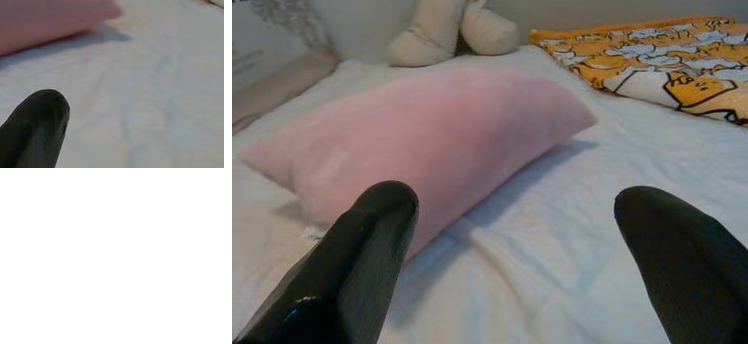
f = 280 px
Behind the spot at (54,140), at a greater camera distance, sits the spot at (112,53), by 0.334 m.
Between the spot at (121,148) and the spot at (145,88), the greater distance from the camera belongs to the spot at (145,88).
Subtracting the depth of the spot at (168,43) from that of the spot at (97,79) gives -0.083 m.
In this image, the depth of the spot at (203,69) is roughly 0.373 m.
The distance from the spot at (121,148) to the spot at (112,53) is 0.193 m.
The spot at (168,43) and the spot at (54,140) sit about 0.382 m from each other.
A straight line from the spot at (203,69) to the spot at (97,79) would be 0.142 m long.
